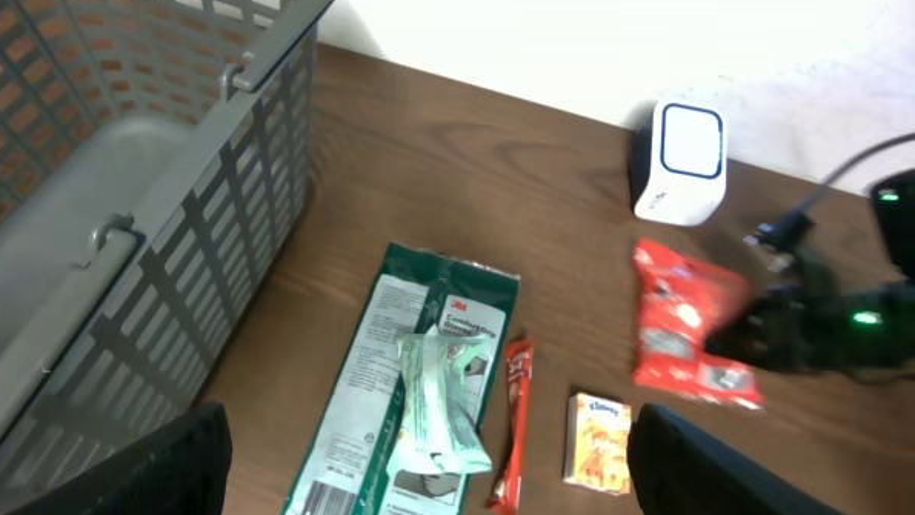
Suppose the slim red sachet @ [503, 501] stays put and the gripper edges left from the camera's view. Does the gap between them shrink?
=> no
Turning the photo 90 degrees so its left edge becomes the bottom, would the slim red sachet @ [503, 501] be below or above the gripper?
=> above
